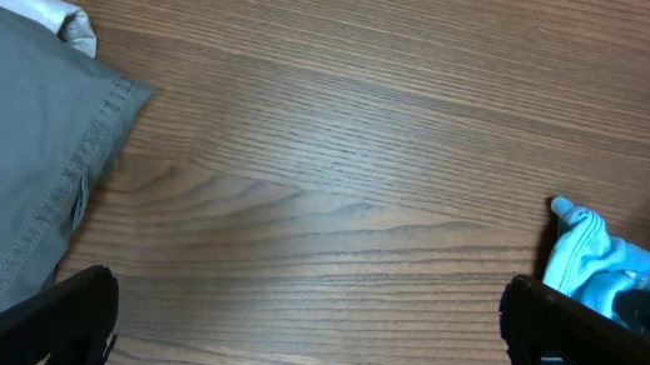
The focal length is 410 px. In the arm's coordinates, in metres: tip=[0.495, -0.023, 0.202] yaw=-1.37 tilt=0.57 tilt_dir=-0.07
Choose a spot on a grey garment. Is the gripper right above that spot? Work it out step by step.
Grey garment: pixel (23, 108)
Where the gripper would land: (261, 217)
Error right in the image ≈ -0.133 m
Error up in the image ≈ 0.064 m
Image right, in the arm's axes = (cos(yaw), sin(yaw)) = (cos(-1.37), sin(-1.37)) = (0.199, -0.980)
Image up, in the arm's axes = (-sin(yaw), cos(yaw)) = (0.980, 0.199)
Move = error right · image right + error up · image up = -0.133 · (0.199, -0.980) + 0.064 · (0.980, 0.199) = (0.036, 0.143) m
New position = tip + move = (0.495, -0.023) + (0.036, 0.143) = (0.531, 0.120) m
Length of the move = √(0.036² + 0.143²) = 0.147 m
Lined up (within 0.02 m)? 0.147 ≥ 0.02, so no
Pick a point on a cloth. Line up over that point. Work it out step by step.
Cloth: pixel (61, 15)
Where the gripper would land: (261, 217)
Error right in the image ≈ -0.127 m
Error up in the image ≈ 0.125 m
Image right, in the arm's axes = (cos(yaw), sin(yaw)) = (cos(-1.37), sin(-1.37)) = (0.199, -0.980)
Image up, in the arm's axes = (-sin(yaw), cos(yaw)) = (0.980, 0.199)
Move = error right · image right + error up · image up = -0.127 · (0.199, -0.980) + 0.125 · (0.980, 0.199) = (0.097, 0.149) m
New position = tip + move = (0.495, -0.023) + (0.097, 0.149) = (0.592, 0.126) m
Length of the move = √(0.097² + 0.149²) = 0.178 m
Already lined up (within 0.02 m)? 0.178 ≥ 0.02, so no
